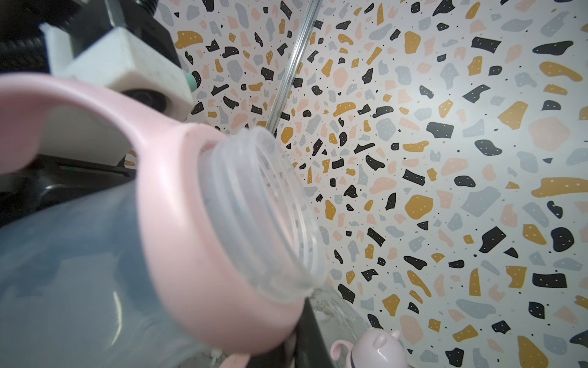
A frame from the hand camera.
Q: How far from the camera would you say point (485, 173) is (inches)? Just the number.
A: 18.1
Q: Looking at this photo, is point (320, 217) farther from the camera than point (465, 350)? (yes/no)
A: yes
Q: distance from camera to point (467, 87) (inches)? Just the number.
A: 19.1
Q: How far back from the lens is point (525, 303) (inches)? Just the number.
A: 16.3
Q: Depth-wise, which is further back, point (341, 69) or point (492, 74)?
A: point (341, 69)
